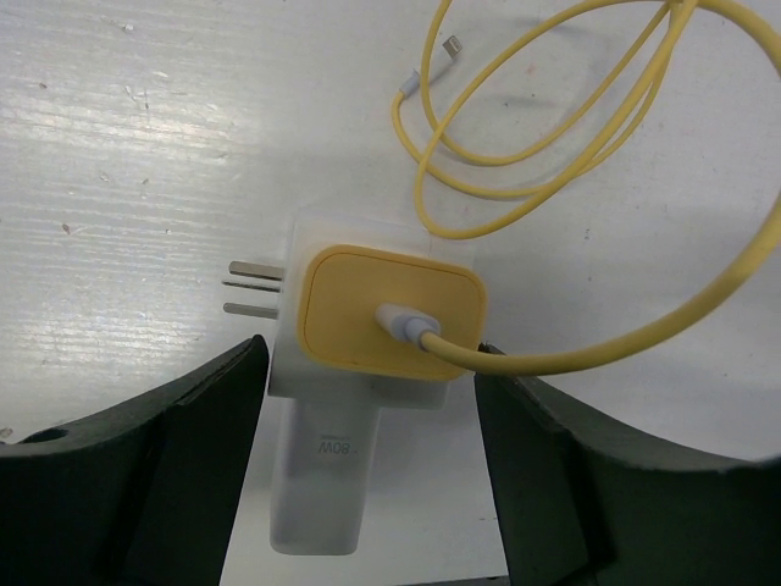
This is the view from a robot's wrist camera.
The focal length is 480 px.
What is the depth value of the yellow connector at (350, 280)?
10.6 cm, roughly.
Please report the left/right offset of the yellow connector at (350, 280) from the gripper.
I'd say 0.2 cm left.
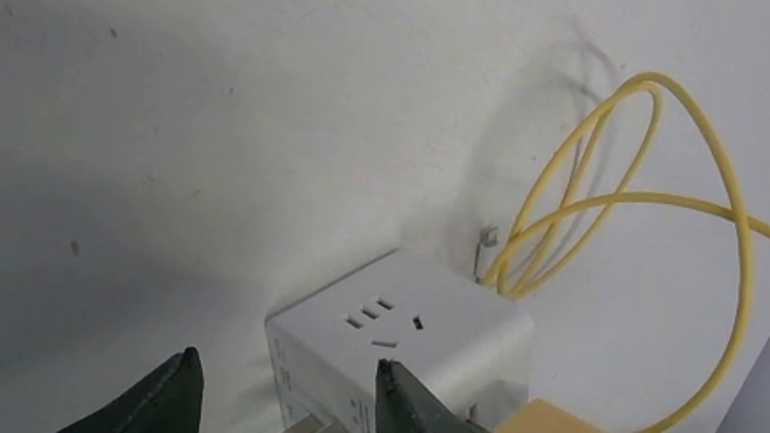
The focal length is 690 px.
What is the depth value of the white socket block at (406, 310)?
21.0 cm, roughly.
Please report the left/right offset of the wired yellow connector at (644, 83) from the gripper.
I'd say 14.6 cm right.
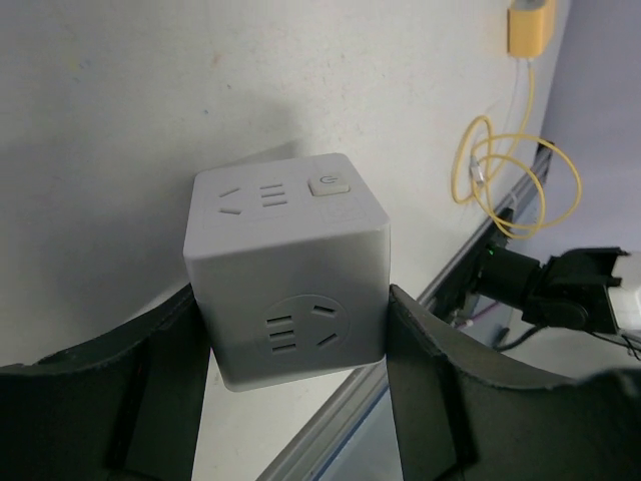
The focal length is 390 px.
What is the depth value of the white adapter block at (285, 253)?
10.6 cm, roughly.
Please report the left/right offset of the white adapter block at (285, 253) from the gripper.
I'd say 0.3 cm left.
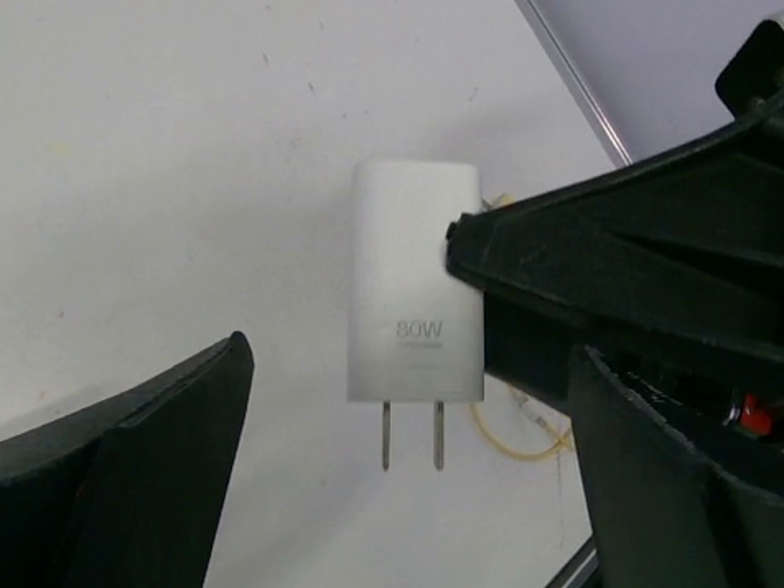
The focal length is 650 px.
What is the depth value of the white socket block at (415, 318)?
14.3 cm, roughly.
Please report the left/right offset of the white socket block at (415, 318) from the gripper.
I'd say 0.2 cm right.
